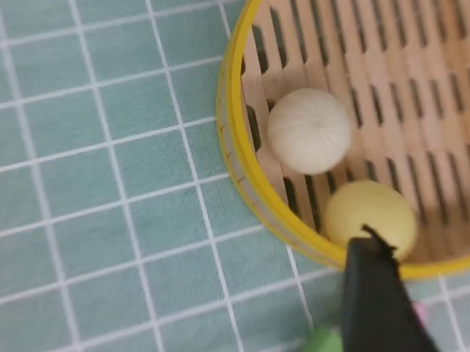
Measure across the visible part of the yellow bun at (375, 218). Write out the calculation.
Physical size ≈ 5.1 cm
Endpoints: (325, 206), (417, 228)
Apparent size = √((417 - 325)² + (228 - 206)²) = 95 px
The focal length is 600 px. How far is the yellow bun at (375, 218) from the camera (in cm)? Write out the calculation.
Depth = focal length × physical size / apparent size = 600 × 5.1 / 95 = 32.2 cm
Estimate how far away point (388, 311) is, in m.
0.090
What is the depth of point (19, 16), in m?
0.389
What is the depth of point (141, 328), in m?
0.374
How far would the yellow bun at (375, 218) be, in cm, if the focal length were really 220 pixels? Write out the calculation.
Depth = focal length × physical size / apparent size = 220 × 5.1 / 95 = 11.8 cm
